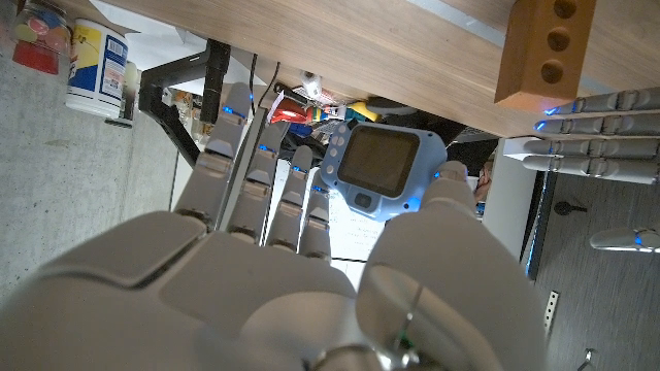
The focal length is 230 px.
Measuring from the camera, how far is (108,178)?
109.2 centimetres

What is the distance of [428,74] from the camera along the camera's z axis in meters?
0.41

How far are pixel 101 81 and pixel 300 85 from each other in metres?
0.53

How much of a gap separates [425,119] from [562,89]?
50.2cm

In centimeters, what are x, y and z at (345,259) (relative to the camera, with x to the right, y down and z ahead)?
(18.7, 57.6, 208.9)

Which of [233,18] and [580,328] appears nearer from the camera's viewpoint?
[233,18]

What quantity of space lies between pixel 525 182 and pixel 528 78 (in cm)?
158.2

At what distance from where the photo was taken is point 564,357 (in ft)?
4.28

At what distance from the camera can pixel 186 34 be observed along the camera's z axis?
0.49 metres

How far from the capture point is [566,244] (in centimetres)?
138.6

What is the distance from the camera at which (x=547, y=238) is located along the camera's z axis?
58.24 inches

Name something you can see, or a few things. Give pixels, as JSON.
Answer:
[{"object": "screen", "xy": [381, 160]}]

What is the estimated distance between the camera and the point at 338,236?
81.08 inches

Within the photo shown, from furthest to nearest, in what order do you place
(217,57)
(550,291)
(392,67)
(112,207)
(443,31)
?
1. (550,291)
2. (112,207)
3. (217,57)
4. (392,67)
5. (443,31)

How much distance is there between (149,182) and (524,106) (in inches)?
71.71

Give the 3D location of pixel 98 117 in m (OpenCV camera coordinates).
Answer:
(-0.952, -0.284, 0.959)

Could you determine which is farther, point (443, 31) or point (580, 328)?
point (580, 328)

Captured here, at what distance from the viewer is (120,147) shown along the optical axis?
1131 millimetres
